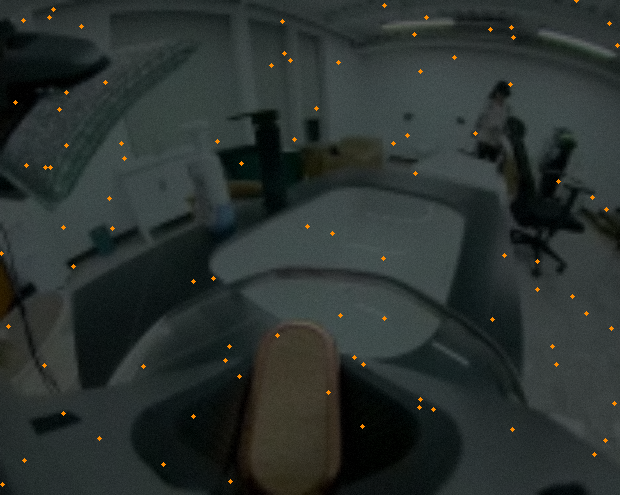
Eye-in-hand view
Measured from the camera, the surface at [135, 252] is 1.81 metres away.
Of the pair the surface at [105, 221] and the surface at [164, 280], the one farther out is the surface at [105, 221].
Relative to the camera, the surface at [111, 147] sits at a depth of 1.66 metres.
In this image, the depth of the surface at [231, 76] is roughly 2.47 metres.
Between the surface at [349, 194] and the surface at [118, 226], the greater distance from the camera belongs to the surface at [118, 226].
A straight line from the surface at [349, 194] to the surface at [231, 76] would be 3.24 metres long.
